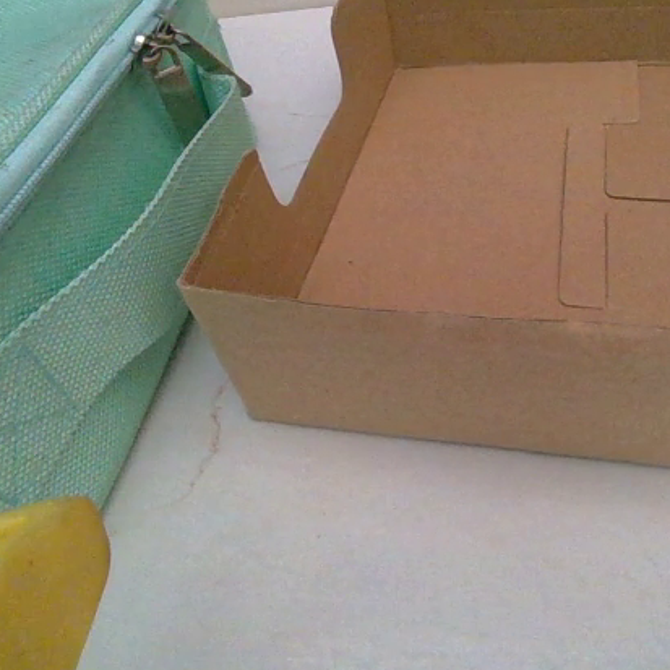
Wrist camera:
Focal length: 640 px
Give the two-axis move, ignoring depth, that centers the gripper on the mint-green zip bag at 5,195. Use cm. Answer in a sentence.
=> The gripper is lined up with the mint-green zip bag at 5,195 once it moves 8.9 cm left and 3.2 cm up.
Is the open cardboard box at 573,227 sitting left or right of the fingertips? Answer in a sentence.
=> Horizontally, the open cardboard box at 573,227 is offset from the gripper to the right.
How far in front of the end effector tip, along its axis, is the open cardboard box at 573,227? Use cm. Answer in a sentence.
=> Along the gripper's pointing direction, the open cardboard box at 573,227 lies ahead of the fingertips by 14.4 cm.
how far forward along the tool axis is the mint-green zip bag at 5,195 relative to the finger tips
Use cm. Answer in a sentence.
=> Along the gripper's pointing direction, the mint-green zip bag at 5,195 lies ahead of the fingertips by 6.2 cm.
